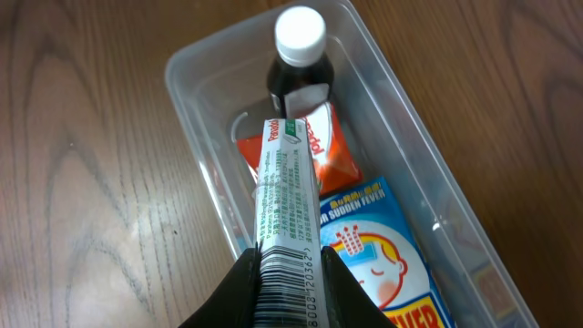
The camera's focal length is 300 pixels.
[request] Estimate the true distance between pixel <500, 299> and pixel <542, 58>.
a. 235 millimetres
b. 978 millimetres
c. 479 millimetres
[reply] a
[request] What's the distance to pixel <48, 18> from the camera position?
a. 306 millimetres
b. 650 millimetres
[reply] a
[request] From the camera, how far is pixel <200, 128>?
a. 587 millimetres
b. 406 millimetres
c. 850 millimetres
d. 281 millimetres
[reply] d
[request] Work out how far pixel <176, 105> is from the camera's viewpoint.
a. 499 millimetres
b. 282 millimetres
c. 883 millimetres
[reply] b
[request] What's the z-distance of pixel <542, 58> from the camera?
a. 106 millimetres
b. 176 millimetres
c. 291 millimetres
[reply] c
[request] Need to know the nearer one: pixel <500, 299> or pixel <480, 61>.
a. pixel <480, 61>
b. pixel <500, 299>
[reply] b
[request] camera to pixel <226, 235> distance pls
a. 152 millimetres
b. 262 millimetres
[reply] b
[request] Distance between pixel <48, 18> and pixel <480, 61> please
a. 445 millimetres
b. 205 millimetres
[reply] a
